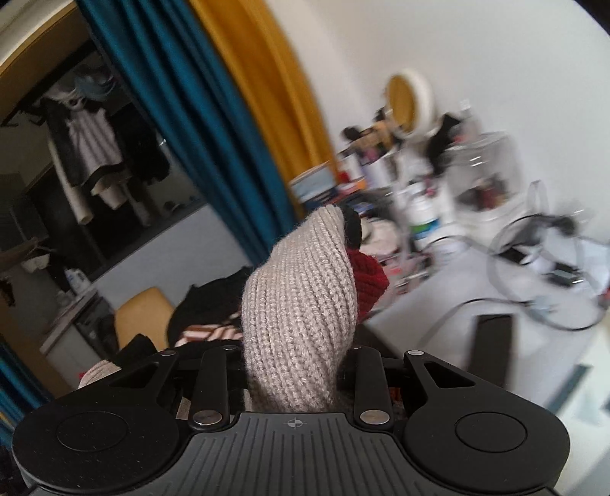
The spot at [389, 256] vs the spot at [244, 227], which is nearer the lens? Tell me briefly. -> The closer one is the spot at [389, 256].
The spot at [237, 182] and the spot at [387, 140]: which is further from the camera? Tell me briefly. -> The spot at [237, 182], it's more distant.
Could you check if the spot at [262, 175] is closer to the camera than 69 centimeters? True or false? -> False
From this vantage point, how far off is the spot at [304, 200], in centimeters? Tell me briefly. -> The depth is 114.2 centimeters.
Please tell me the depth of the spot at [129, 303] as seen from the camera. Report lengths in centimeters. Tell me briefly. -> Estimated at 168.8 centimeters.
